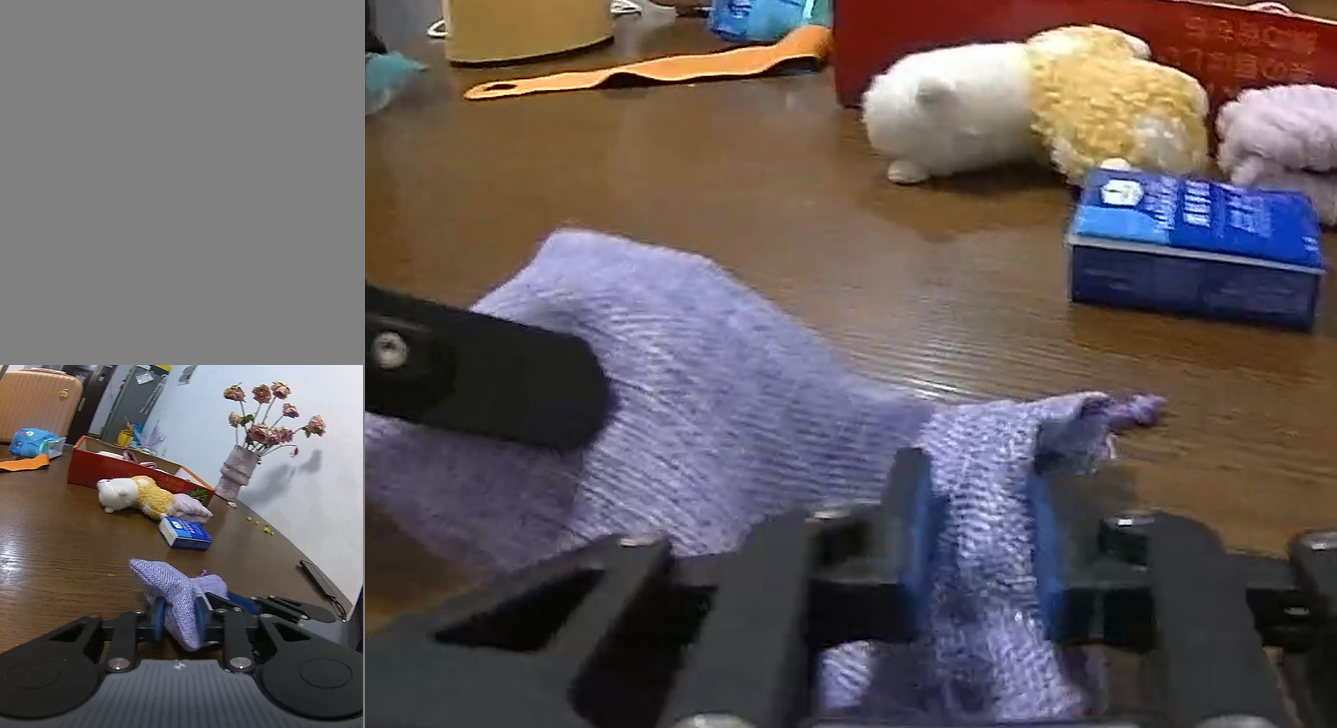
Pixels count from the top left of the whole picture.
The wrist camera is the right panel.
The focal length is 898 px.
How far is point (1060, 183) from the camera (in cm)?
35.1
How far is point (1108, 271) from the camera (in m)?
0.25
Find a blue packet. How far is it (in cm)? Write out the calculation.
Pixel: (1200, 230)
Endpoints: (1067, 230), (1325, 263)
Span in the image = √((1325 - 1067)² + (263 - 230)²) = 260 px
Physical span ≈ 7.3 cm
Distance from the camera = focal length · physical span / span in the image = 898 · 7.3 / 260 = 25.2 cm
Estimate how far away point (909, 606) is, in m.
0.09
